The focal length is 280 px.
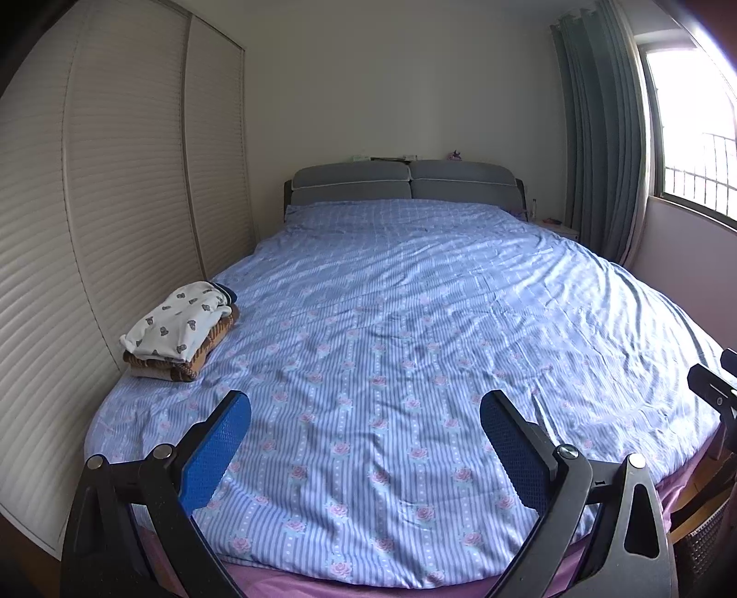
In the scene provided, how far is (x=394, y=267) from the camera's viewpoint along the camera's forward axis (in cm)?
84.1

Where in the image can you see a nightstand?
(555,228)

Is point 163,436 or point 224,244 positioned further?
point 224,244

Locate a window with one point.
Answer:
(691,129)

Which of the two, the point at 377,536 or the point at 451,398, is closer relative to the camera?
the point at 377,536

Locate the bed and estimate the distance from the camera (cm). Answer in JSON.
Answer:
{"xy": [414, 322], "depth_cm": 57.1}

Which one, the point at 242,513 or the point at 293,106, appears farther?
the point at 293,106

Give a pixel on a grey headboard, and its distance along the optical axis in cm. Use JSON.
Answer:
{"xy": [400, 182], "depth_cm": 189.7}

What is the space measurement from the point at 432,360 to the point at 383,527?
29.5 cm

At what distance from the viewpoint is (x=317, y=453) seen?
1.066 ft

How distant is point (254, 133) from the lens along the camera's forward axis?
1931mm

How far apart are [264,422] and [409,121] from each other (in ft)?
7.650

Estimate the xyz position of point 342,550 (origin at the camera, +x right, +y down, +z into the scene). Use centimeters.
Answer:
(-2.3, 25.3, 21.8)

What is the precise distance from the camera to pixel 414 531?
9.51 inches

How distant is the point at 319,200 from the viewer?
189.9cm

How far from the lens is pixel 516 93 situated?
1636mm

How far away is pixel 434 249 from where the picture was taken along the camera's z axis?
991mm

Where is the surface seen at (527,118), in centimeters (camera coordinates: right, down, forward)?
(142.5, -169.5, 173.6)

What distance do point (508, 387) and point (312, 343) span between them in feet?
1.191

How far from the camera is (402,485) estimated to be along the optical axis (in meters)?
0.290

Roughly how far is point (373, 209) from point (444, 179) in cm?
68.2

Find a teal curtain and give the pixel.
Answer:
(599,152)
